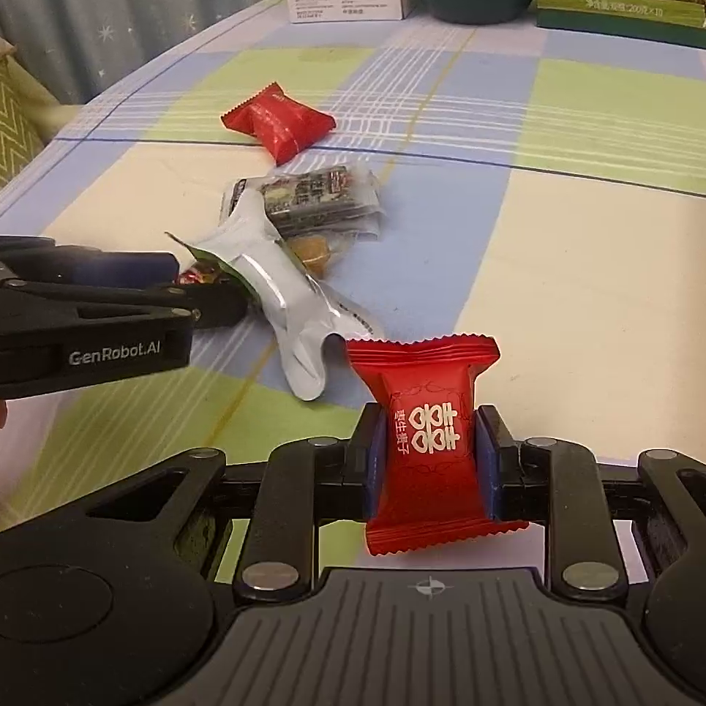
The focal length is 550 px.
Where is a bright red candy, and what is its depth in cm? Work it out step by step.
Pixel: (421, 383)
Edges: (427, 341), (447, 541)
Size in the image = sqrt((447 - 427)^2 + (541 - 341)^2) = 201 px
Actual size: about 5.4 cm
Distance from the camera = focal length * actual size / size in the image = 550 * 5.4 / 201 = 14.8 cm
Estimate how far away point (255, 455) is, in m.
0.190
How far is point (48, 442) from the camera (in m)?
0.193
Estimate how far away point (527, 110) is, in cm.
35.9
